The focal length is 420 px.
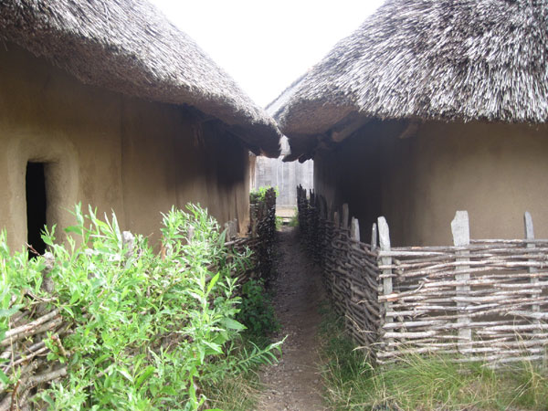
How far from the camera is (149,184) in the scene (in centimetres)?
396

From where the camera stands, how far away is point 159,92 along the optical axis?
3182mm

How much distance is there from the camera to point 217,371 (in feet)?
8.39

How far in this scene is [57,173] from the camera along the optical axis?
283cm

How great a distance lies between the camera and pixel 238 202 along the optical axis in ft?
29.3

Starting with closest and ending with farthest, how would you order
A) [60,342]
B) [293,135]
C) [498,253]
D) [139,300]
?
[60,342] < [139,300] < [498,253] < [293,135]

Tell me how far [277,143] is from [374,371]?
6124 mm

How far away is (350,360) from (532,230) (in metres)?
1.75

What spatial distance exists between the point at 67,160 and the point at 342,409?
2.61 metres

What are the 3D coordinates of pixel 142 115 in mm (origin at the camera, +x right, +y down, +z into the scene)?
(-1215, -834, 3898)

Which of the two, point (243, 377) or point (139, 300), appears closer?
point (139, 300)

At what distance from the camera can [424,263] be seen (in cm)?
306

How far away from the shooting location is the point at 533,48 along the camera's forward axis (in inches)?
130

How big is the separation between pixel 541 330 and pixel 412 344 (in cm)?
97

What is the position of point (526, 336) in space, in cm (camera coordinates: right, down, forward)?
(189, 98, 314)

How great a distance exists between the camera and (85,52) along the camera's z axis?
2396 millimetres

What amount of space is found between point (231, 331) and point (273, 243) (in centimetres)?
602

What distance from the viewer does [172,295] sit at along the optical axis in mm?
2010

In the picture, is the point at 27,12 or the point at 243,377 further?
the point at 243,377

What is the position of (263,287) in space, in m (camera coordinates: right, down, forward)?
(-0.14, 1.11, 5.73)

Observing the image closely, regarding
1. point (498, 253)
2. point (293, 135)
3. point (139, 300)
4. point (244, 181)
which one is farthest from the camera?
point (244, 181)

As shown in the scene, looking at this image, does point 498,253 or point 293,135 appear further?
point 293,135

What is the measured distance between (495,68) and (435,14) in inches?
33.3
